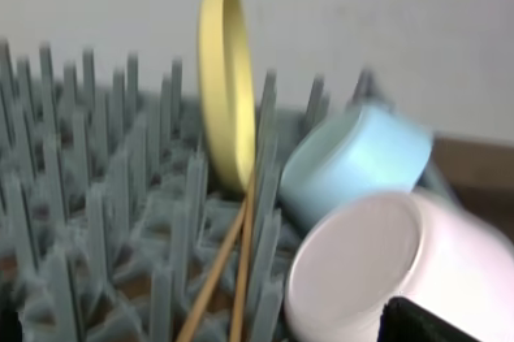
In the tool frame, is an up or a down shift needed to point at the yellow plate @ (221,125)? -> down
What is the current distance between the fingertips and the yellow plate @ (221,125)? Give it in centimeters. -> 21.9 centimetres
